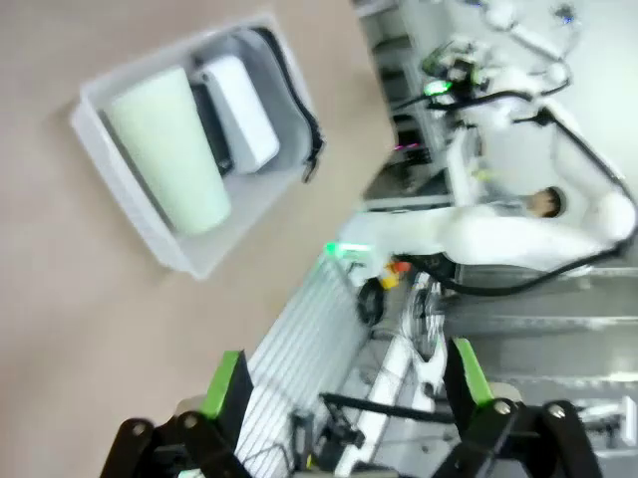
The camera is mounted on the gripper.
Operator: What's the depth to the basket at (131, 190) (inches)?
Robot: 11.0in.
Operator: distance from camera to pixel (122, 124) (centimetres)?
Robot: 27.8cm.
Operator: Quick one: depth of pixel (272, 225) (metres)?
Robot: 0.538m.
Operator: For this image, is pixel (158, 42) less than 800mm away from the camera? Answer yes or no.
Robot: Yes.
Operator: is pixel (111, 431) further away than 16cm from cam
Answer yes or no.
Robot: Yes.
